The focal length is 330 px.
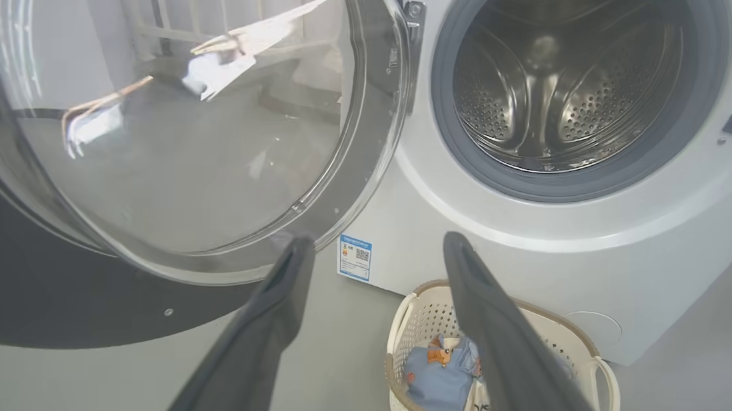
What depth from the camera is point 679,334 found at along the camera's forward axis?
0.64 metres

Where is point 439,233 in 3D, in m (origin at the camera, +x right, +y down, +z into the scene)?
(0.121, 0.047, 0.546)

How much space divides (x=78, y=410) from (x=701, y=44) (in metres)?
0.91

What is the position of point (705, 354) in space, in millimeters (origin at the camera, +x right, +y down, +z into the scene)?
(676, 300, 604)

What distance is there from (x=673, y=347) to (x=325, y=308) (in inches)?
27.46

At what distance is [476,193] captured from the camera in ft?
1.65

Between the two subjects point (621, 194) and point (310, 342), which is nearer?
point (621, 194)

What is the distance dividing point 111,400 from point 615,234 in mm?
767

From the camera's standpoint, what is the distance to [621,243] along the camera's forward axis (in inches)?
17.28

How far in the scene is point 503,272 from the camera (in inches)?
21.19

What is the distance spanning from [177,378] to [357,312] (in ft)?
1.00

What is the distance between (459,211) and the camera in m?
0.53

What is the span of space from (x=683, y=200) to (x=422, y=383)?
0.43 m

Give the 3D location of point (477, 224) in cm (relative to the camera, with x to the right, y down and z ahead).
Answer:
(17.9, 3.2, 52.4)

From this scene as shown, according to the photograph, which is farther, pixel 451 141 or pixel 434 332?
pixel 434 332

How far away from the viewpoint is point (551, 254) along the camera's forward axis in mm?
488

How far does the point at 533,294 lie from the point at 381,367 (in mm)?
283

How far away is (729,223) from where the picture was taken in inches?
14.59

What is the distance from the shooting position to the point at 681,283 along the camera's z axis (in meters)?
0.44

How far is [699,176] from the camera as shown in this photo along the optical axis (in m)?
0.37
